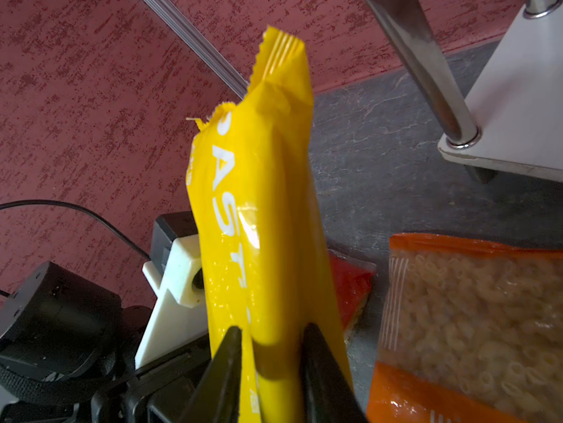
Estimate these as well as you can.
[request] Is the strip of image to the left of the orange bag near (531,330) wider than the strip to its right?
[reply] Yes
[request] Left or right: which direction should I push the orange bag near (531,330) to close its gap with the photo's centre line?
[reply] Left
